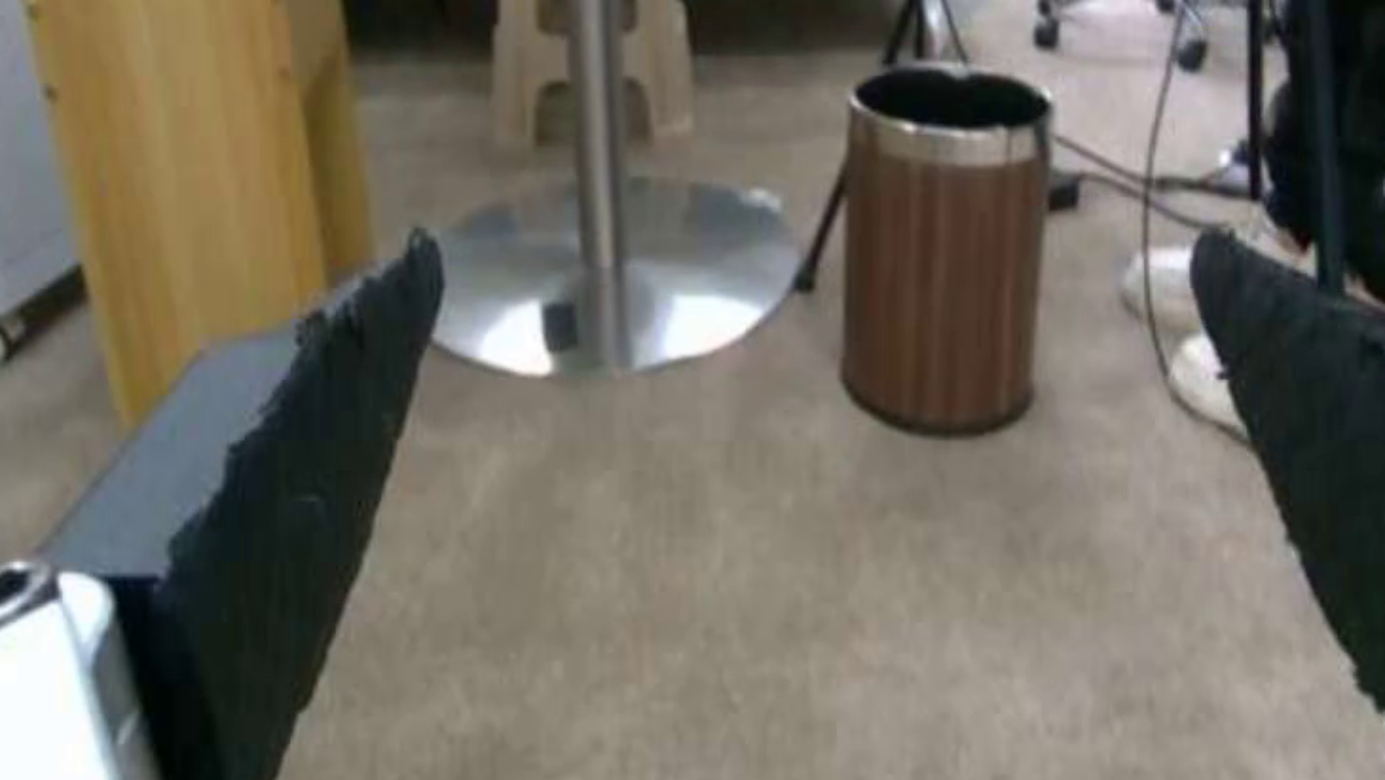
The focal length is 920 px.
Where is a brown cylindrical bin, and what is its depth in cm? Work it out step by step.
Position in the image: (945, 143)
Edge pixels: (848, 245), (1041, 256)
Apparent size = √((1041 - 848)² + (256 - 245)²) = 193 px
Real size ≈ 19.7 cm
Depth = focal length · real size / apparent size = 920 · 19.7 / 193 = 93.9 cm
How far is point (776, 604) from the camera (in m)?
0.783
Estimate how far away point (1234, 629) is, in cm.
73.7
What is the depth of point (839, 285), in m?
1.257
